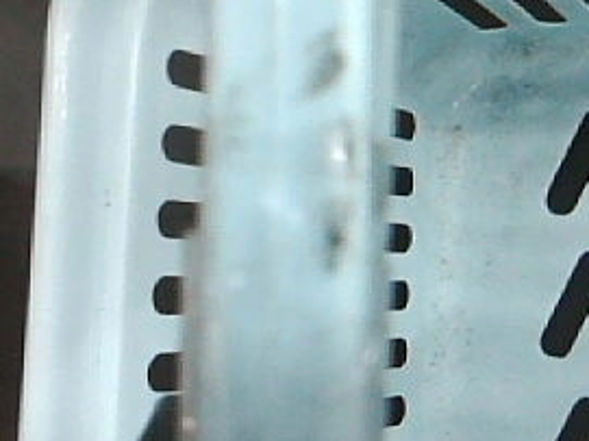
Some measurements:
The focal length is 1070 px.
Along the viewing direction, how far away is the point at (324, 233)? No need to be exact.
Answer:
3 inches
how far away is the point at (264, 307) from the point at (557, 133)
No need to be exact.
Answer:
10 inches
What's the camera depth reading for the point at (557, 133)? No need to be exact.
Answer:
12 inches
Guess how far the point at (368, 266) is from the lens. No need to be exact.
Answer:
3 inches
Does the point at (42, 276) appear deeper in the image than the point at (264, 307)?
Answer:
Yep
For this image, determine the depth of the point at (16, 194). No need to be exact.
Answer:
17 inches
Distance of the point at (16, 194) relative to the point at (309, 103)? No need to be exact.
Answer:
15 inches
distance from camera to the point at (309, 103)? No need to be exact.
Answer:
3 inches
